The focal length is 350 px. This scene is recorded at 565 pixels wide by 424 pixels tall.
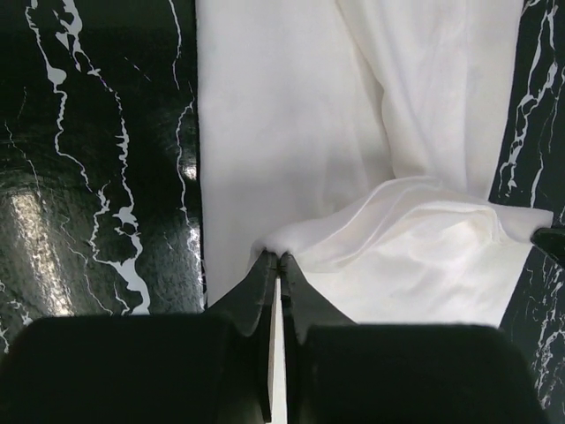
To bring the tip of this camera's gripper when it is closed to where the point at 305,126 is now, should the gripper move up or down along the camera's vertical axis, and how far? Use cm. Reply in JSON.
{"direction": "up", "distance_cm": 6.9}

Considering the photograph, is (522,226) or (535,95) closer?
(522,226)

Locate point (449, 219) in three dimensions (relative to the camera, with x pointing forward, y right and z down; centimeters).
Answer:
(22.5, 10.9, 0.3)

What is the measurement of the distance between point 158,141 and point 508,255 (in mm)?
263

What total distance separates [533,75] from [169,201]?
0.303 metres

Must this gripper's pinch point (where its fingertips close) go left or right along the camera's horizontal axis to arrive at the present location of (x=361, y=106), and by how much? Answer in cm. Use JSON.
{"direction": "right", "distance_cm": 4.8}

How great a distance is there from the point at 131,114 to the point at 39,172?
0.049 m

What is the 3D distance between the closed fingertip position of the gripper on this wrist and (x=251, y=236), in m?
0.058

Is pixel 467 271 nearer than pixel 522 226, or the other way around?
pixel 522 226

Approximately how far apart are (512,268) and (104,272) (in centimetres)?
29.5

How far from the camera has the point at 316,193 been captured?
209 mm

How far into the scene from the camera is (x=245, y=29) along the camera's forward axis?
0.564 ft

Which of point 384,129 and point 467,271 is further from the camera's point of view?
point 467,271

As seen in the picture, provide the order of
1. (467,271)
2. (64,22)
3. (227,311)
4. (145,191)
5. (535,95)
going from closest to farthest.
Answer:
(227,311) < (64,22) < (145,191) < (467,271) < (535,95)

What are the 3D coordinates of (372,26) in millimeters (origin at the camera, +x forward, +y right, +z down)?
(184, 48, -102)

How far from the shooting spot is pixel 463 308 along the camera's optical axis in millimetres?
281

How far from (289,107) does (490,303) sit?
0.241 meters

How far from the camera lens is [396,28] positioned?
0.193 m

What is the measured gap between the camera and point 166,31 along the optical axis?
0.161m

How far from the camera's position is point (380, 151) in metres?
0.219

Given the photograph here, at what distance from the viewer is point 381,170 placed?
0.222 metres

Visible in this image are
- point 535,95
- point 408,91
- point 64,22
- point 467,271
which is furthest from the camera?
point 535,95

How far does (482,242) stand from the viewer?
0.250 m

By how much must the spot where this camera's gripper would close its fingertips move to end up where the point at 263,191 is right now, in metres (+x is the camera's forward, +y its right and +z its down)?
(0.048, -0.010, -0.033)

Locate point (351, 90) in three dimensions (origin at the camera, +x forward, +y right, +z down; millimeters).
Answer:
(200, 40, -73)

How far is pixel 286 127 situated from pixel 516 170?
235 millimetres

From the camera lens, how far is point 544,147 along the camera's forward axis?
12.31 inches
